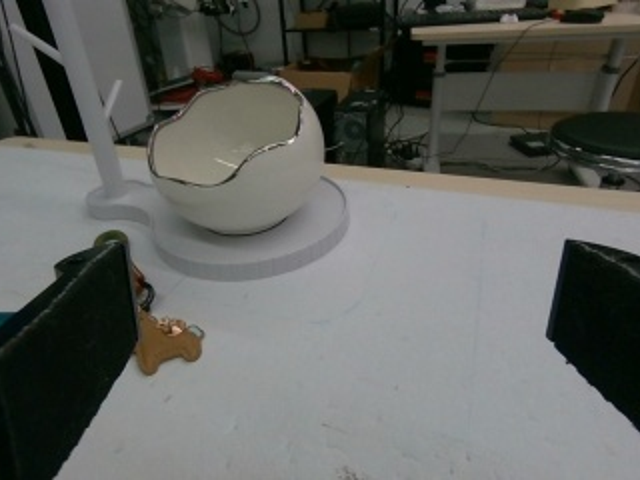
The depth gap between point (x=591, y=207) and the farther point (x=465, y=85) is 1.36 m.
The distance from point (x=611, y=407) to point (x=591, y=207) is 0.21 m.
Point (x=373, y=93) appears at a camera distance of 1.88 m.
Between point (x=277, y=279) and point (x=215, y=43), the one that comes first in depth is point (x=277, y=279).
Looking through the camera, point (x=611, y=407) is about 0.21 m away.
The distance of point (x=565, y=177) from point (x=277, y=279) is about 1.89 m.
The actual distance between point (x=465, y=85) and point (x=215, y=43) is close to 2.12 m.
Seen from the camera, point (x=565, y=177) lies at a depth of 1.86 m.
